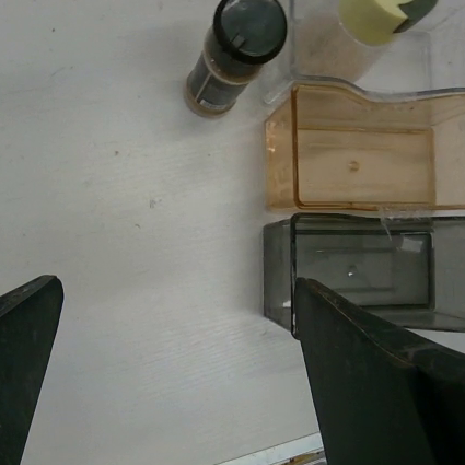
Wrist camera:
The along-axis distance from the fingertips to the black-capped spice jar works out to 142 mm.
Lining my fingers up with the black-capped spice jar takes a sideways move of 34 mm right.
